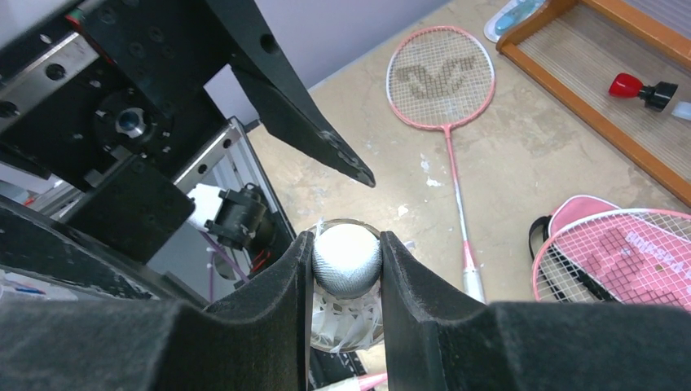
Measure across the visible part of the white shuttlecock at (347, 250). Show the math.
Physical span: about 2.6 cm
Edge pixels: (347, 224), (347, 298)
Span in pixels = 298 - 224 = 74 px
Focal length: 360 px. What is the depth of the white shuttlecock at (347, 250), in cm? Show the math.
Distance = focal length * physical span / span in pixels = 360 * 2.6 / 74 = 12.6 cm
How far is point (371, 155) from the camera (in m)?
0.651
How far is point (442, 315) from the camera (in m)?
0.066
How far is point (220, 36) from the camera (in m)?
0.155
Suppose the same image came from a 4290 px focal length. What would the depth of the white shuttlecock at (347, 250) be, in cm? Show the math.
Distance = focal length * physical span / span in pixels = 4290 * 2.6 / 74 = 150.7 cm
